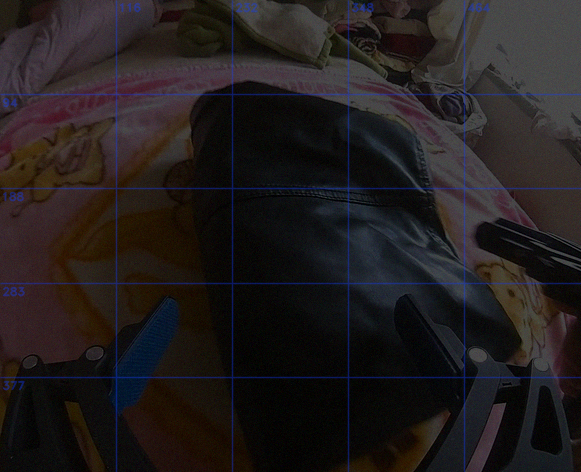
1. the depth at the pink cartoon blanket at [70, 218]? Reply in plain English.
I'd estimate 0.208 m.
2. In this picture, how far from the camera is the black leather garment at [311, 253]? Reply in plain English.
I'd say 0.136 m.
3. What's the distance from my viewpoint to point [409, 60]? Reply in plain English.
I'd say 1.328 m.
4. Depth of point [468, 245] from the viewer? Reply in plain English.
It's about 0.302 m away.
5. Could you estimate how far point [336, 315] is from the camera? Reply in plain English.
Roughly 0.118 m.
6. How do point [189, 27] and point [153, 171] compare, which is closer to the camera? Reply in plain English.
Point [153, 171], by the look of it.
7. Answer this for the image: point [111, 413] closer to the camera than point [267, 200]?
yes
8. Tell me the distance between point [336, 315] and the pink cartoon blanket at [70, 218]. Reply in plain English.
Best guess: 0.272 m.
